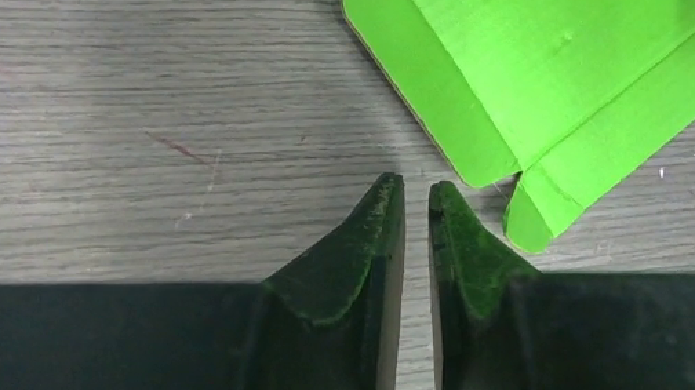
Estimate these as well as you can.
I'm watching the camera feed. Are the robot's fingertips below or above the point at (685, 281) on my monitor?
above
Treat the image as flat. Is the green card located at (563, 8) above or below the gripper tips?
above
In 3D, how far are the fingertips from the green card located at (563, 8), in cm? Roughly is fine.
approx 7 cm
